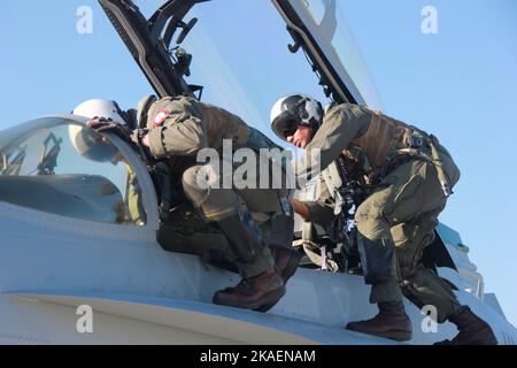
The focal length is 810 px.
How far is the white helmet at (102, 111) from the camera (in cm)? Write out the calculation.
Opposite edges: (72, 110), (126, 119)
True size ≈ 38.3 cm
Size in pixels = √((126 - 72)² + (119 - 110)²) = 55 px
Depth = focal length · true size / size in pixels = 810 · 38.3 / 55 = 564.1 cm
